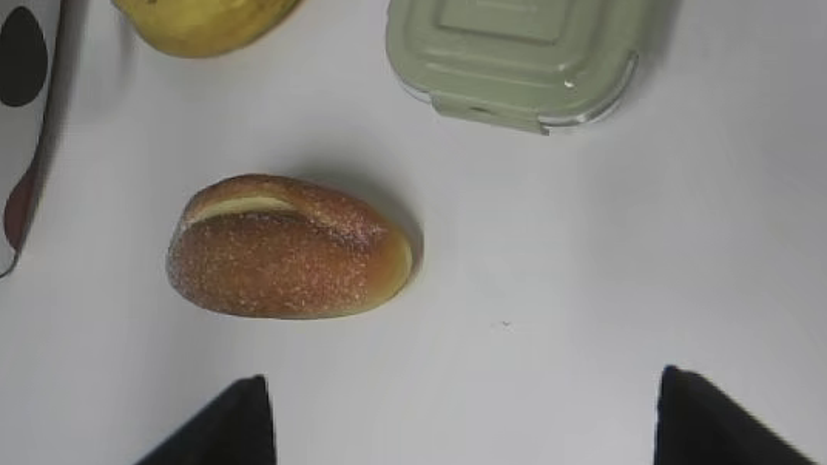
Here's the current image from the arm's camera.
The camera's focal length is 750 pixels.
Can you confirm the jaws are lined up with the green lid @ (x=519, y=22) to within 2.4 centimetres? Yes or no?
no
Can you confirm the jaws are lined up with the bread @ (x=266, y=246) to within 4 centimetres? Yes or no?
no
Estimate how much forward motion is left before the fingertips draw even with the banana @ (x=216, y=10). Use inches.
11.3
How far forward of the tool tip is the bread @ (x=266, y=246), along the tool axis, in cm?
18.7
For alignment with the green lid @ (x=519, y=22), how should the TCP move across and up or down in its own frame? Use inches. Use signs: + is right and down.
(1.0, -1.6)
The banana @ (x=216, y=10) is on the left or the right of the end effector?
left
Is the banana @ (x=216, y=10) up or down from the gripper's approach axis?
up
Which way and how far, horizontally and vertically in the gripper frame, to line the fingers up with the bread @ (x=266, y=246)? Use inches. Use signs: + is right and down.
(-3.0, 1.8)
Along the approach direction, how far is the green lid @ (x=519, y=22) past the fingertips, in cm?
19.1
